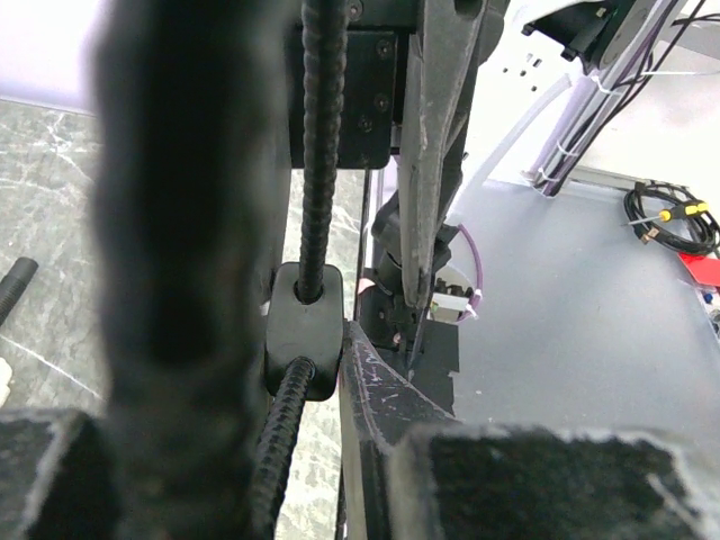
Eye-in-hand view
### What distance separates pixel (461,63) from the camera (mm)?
It's 133 mm away.

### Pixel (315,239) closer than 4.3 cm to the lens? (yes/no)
no

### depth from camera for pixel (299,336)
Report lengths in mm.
115 mm.

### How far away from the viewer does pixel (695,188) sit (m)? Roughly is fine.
It's roughly 1.06 m from the lens.

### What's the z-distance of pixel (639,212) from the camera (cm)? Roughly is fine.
The camera is 82 cm from pixel (639,212).

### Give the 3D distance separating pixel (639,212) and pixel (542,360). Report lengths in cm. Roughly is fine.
roughly 37 cm

